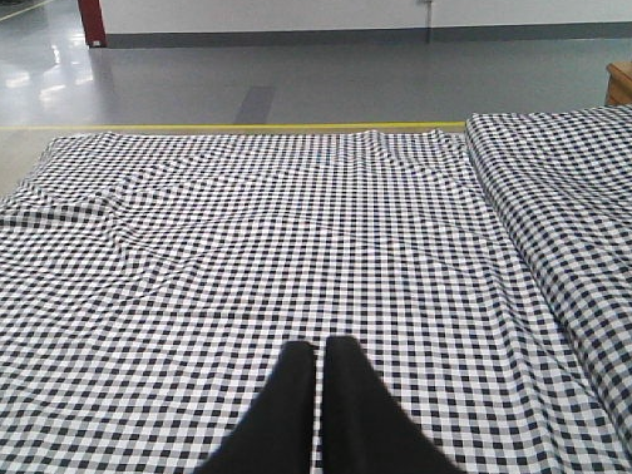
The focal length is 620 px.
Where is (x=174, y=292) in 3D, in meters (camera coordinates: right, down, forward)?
(-0.213, 0.084, 0.941)

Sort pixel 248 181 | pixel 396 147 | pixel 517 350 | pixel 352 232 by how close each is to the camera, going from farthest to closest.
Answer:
pixel 396 147
pixel 248 181
pixel 352 232
pixel 517 350

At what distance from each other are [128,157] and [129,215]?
30.3cm

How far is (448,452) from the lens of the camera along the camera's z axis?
66.2cm

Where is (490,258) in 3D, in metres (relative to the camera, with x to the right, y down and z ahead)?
(0.279, 0.035, 0.988)

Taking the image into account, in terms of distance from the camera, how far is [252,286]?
94.8cm

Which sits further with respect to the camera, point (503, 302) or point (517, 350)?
point (503, 302)

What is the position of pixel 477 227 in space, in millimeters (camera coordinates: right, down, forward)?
(280, -16, 1076)

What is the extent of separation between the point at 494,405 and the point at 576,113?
0.859 m

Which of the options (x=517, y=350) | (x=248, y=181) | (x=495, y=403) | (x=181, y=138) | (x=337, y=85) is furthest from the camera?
(x=337, y=85)

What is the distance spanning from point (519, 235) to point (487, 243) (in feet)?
0.181

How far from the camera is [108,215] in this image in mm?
1168

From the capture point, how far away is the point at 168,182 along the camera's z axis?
1.297 metres

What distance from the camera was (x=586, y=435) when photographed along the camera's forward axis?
66.9 centimetres

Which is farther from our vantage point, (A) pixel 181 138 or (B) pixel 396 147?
(A) pixel 181 138

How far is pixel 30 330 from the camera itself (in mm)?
874

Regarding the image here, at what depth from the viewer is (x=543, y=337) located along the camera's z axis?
0.811 metres

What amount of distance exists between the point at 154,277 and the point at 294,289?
8.80 inches

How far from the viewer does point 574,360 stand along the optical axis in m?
0.765

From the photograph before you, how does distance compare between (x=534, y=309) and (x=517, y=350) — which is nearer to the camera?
(x=517, y=350)

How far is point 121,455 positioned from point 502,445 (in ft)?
1.334

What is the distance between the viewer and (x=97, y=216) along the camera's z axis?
1161mm

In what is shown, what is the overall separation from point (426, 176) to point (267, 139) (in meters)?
0.427
